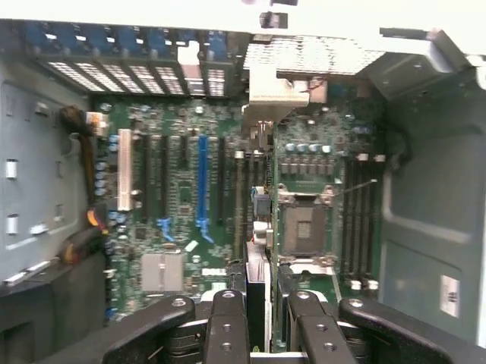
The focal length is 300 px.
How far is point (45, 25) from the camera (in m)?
0.200
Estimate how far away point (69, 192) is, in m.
0.284
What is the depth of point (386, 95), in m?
0.287
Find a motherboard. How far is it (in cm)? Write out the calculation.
Position in the image: (190, 193)
Edge pixels: (108, 208), (376, 193)
Apparent size = sqrt((376 - 108)^2 + (208 - 193)^2) = 268 px
True size: about 30.2 cm
Distance from the camera = focal length * true size / apparent size = 300 * 30.2 / 268 = 33.8 cm
